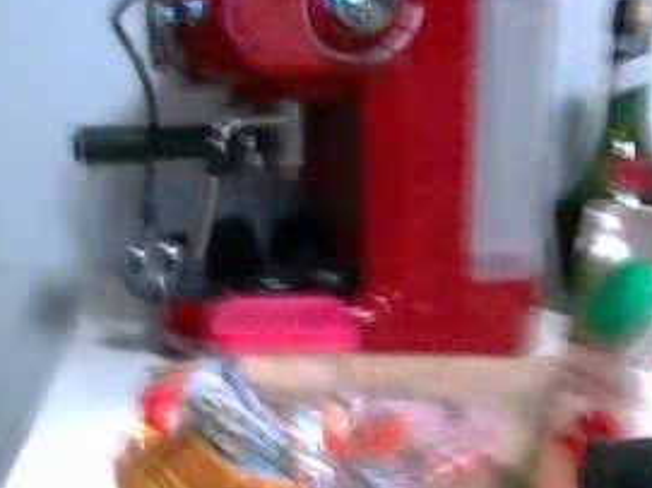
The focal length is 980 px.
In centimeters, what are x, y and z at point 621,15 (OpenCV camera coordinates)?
(21.7, -16.7, 79.6)

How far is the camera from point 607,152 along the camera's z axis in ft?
2.617

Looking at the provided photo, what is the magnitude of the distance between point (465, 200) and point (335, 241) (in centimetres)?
10.1

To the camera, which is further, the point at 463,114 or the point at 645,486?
the point at 463,114

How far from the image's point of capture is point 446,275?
0.643 m

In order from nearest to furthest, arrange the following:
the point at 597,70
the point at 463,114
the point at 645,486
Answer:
1. the point at 645,486
2. the point at 463,114
3. the point at 597,70

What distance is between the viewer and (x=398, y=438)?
33.3cm

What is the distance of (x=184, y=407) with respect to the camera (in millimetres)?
312

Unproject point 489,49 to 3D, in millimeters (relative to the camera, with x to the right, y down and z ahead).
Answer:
(97, -117, 639)

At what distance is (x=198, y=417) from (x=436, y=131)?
36.5 centimetres

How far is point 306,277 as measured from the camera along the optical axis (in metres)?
0.666

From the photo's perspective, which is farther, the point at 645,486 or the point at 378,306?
the point at 378,306

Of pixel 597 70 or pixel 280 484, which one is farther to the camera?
pixel 597 70

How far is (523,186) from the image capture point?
65.3 centimetres

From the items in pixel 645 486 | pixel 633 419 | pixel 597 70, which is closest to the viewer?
pixel 645 486

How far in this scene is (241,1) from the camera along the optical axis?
609mm

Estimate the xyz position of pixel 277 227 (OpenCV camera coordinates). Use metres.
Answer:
(-0.039, -0.012, 0.772)

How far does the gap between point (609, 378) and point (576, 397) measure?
0.021 metres

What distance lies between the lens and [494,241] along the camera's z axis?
0.647 metres

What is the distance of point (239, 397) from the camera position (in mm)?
325

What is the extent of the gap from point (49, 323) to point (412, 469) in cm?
56.5

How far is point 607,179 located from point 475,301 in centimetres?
20.1

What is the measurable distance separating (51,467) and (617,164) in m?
0.523
